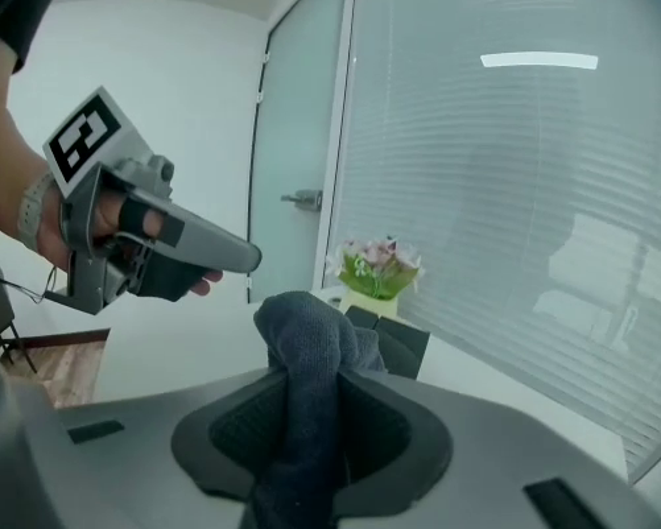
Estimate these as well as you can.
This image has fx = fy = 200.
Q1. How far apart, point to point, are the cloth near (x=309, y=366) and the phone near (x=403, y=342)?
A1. ~0.191 m

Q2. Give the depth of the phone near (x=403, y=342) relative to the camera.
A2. ~0.245 m

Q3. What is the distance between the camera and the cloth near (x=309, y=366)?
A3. ~0.094 m

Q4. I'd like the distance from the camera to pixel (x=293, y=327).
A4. ~0.103 m

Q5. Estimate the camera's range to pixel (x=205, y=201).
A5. ~1.178 m

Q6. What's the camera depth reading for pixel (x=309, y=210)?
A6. ~0.785 m

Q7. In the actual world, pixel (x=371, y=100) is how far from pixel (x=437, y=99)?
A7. ~0.214 m

